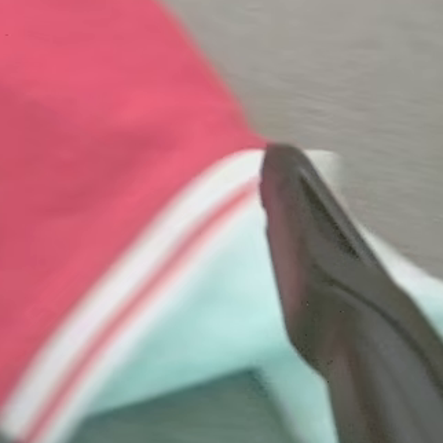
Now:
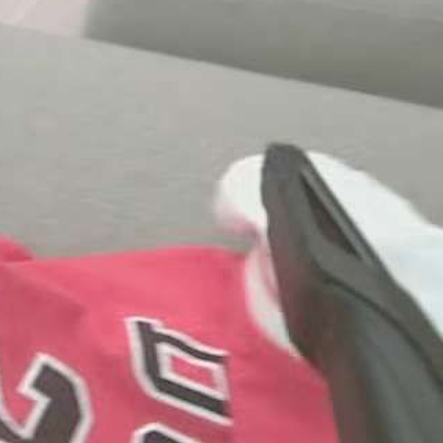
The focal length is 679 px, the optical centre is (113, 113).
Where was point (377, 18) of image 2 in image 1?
out of view
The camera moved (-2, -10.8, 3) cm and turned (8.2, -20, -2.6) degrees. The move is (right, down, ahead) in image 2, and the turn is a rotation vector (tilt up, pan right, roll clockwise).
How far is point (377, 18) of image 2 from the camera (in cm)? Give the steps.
In image 1: out of view, so can't triangulate
Depth by eye ≈ 52.5 cm
